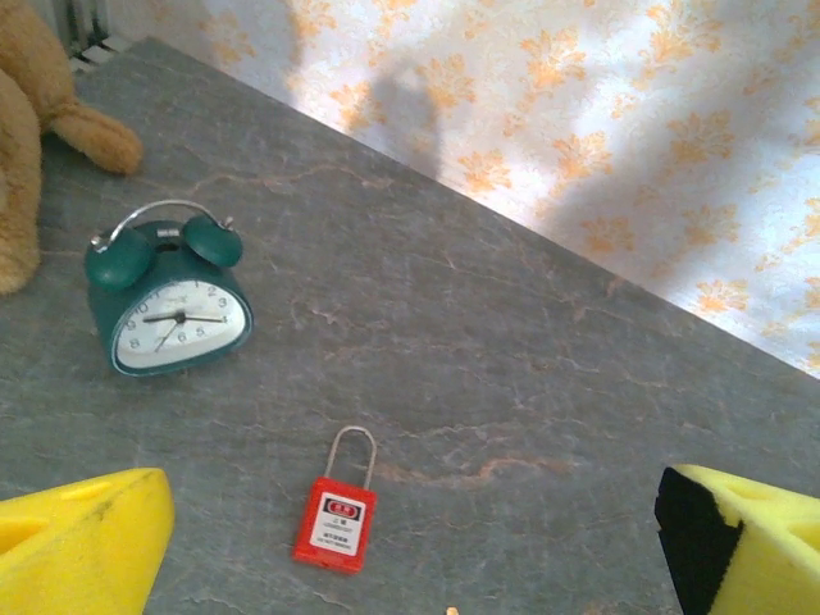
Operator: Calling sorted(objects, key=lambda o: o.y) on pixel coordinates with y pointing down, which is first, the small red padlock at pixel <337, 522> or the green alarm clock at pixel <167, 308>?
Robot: the green alarm clock
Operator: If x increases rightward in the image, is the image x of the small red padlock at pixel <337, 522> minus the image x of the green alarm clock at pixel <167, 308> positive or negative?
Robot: positive
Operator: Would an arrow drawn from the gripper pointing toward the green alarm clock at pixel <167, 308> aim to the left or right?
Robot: left
